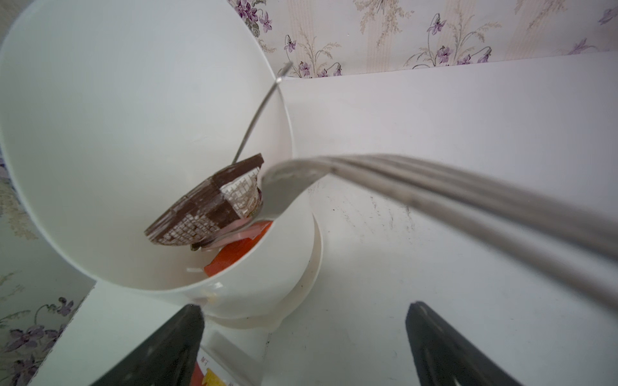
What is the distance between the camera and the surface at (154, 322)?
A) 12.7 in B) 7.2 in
B)
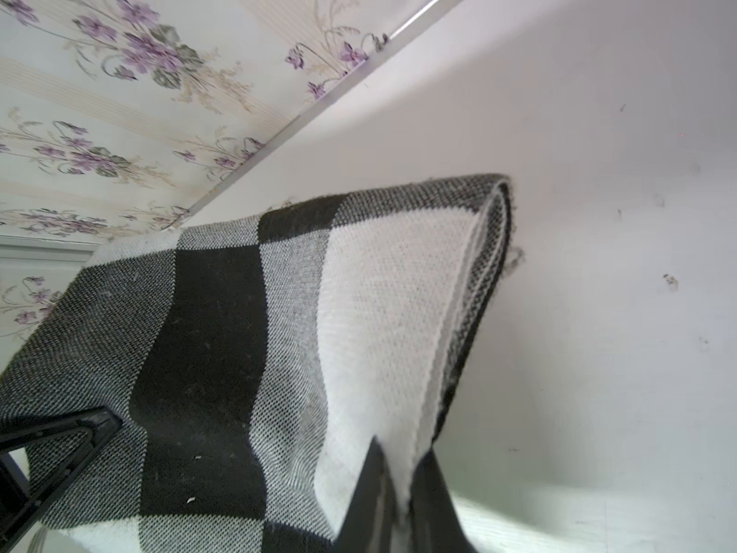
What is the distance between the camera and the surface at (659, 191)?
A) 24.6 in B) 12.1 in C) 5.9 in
C)
